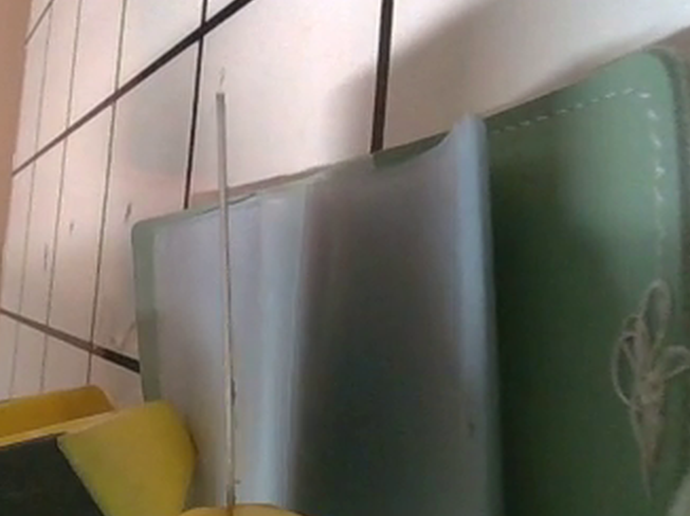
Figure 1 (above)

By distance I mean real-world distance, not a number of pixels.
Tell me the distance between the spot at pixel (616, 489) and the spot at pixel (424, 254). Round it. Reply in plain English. They're about 4 centimeters apart.
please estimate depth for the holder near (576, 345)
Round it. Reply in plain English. Estimated at 10 centimeters.
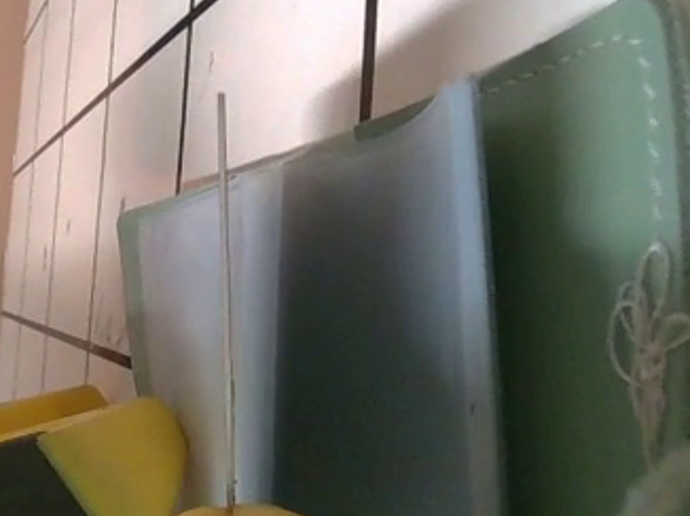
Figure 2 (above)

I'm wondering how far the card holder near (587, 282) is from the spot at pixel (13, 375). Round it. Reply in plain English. Looks like 47 centimeters.
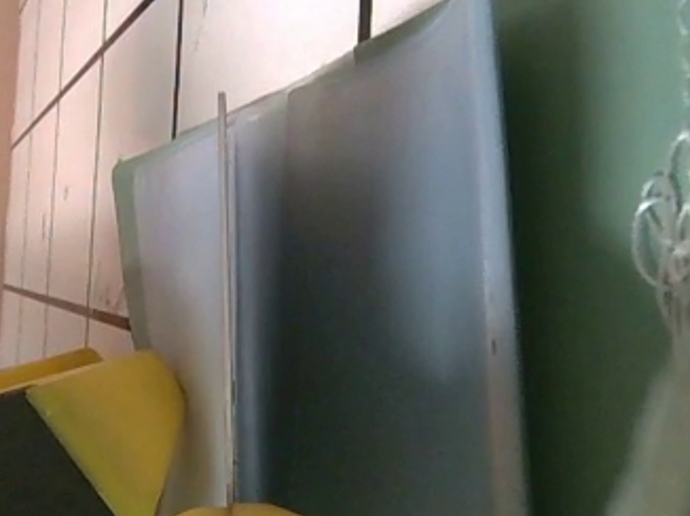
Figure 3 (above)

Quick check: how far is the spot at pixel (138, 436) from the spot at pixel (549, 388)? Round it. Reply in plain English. The distance is about 10 centimeters.
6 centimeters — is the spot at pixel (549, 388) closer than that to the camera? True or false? false
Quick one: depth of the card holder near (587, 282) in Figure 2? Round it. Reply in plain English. Around 9 centimeters.
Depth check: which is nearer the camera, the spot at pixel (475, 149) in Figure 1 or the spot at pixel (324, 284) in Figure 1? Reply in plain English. It looks like the spot at pixel (475, 149) in Figure 1 is nearer.
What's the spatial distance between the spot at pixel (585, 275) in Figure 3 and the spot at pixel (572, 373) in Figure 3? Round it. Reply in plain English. The distance is about 1 centimeter.
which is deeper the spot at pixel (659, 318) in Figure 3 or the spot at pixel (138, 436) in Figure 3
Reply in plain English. The spot at pixel (138, 436) in Figure 3.
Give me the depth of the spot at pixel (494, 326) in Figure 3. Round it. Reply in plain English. 9 centimeters from the camera.
